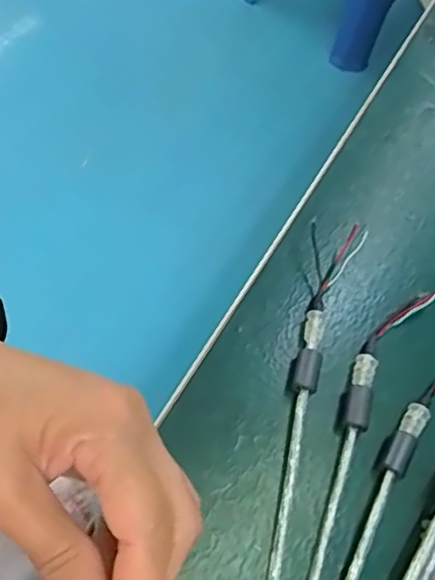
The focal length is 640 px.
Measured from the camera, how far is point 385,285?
35.7cm

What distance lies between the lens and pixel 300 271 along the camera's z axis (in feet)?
1.169

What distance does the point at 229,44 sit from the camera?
1.853m

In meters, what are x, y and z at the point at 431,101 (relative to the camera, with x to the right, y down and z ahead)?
(0.131, -0.117, 0.425)

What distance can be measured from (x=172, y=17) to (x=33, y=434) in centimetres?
195.0

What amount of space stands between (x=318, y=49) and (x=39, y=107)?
1.019 m

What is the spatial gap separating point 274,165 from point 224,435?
1.696 metres

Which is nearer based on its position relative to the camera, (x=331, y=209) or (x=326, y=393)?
(x=326, y=393)

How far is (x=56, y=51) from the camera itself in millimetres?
2167

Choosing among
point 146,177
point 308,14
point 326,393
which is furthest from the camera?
point 146,177

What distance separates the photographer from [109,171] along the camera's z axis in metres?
2.157

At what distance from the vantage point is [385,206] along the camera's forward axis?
38.0cm

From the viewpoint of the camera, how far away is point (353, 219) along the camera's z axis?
1.212 ft

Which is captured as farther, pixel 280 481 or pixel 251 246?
pixel 251 246

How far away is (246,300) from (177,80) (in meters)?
1.783

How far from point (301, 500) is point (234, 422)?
4.4 cm

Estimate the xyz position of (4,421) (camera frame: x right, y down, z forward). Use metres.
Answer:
(-0.071, 0.044, 0.206)

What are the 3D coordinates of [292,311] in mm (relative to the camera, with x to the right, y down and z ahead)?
(37, 11, 337)

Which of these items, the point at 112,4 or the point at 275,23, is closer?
the point at 275,23

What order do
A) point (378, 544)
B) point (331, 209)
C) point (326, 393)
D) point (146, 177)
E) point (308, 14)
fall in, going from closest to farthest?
point (378, 544)
point (326, 393)
point (331, 209)
point (308, 14)
point (146, 177)

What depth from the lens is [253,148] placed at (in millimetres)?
1952

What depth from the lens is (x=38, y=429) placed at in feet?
0.680

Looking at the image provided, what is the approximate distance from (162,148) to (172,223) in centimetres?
24.4
